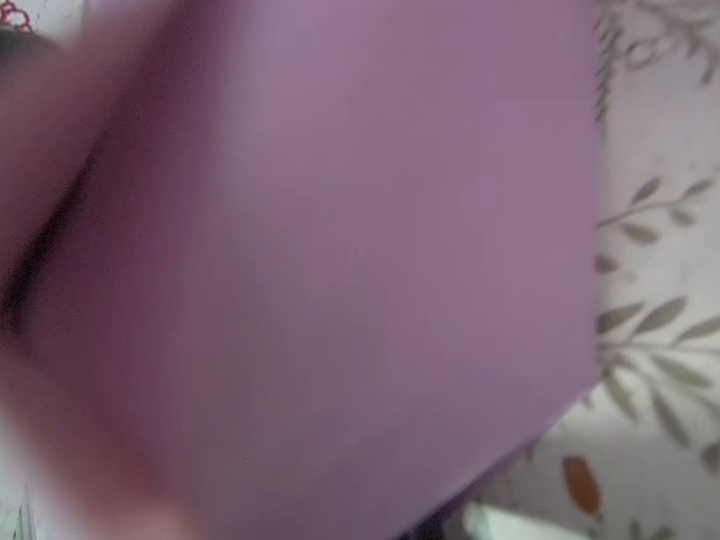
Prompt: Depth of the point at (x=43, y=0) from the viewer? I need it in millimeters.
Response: 557

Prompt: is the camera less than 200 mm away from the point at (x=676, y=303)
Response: Yes.

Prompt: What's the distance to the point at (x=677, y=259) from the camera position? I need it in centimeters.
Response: 6.5

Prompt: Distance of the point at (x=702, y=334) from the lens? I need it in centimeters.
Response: 6.0

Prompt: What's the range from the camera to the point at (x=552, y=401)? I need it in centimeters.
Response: 7.5

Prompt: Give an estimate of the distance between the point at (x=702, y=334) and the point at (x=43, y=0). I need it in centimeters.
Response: 76.6

